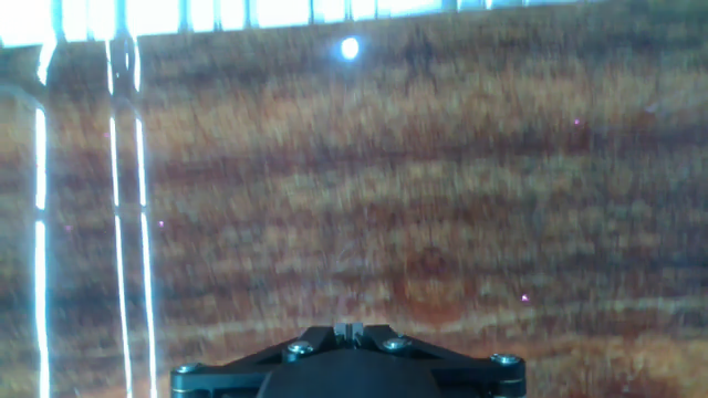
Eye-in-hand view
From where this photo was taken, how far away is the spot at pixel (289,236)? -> I'd say 0.294 metres.
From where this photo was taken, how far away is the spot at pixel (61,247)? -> I'd say 0.298 metres.
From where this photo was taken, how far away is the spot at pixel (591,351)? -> I'd say 0.286 metres.
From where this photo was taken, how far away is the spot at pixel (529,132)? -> I'd say 0.291 metres.
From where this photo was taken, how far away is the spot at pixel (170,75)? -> I'd say 0.299 metres.
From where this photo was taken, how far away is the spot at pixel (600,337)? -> I'd say 0.286 metres.
